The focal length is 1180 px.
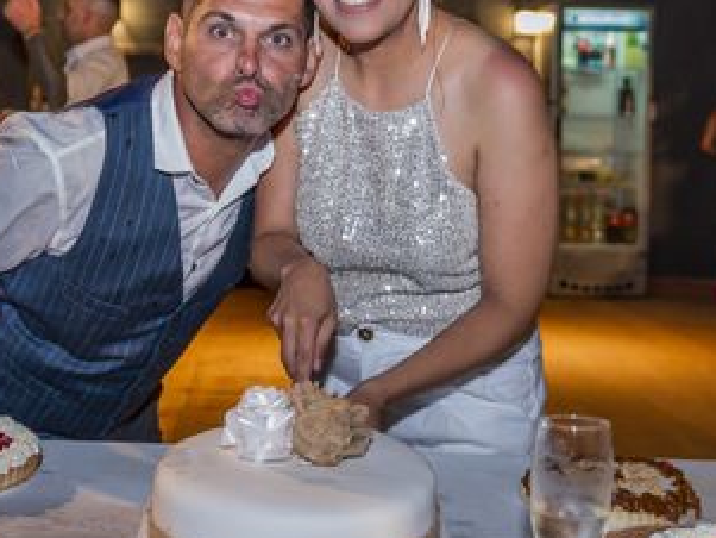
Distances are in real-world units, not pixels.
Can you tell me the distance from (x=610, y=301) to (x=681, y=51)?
8.77 feet

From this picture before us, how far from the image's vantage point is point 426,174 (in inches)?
91.2

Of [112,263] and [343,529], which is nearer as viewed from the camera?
[343,529]

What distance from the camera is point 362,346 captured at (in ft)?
7.95

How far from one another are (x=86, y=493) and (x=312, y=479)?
0.45 m

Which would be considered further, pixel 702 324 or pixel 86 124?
pixel 702 324

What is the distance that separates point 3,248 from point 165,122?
35 centimetres

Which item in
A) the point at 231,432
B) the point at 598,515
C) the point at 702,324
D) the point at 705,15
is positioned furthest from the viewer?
the point at 705,15

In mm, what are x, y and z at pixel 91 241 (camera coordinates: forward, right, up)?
(2090, -470, 49)

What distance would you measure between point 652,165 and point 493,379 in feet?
30.4

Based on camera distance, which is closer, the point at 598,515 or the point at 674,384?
the point at 598,515

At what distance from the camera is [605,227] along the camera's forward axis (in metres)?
10.7

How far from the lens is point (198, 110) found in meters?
2.01

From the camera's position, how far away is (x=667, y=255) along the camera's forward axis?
37.6 feet

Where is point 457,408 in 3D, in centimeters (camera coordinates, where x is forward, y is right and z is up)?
(244, 20, -28)

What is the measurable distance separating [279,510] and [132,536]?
0.32 meters

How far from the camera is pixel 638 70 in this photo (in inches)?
423

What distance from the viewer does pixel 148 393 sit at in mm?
2538

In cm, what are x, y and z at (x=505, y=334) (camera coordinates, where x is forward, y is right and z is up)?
(218, 27, -12)

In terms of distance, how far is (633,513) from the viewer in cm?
172

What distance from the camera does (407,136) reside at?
231 cm

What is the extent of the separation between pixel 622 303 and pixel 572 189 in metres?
1.18

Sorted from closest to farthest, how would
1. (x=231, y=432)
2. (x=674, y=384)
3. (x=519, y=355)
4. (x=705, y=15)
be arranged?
(x=231, y=432), (x=519, y=355), (x=674, y=384), (x=705, y=15)
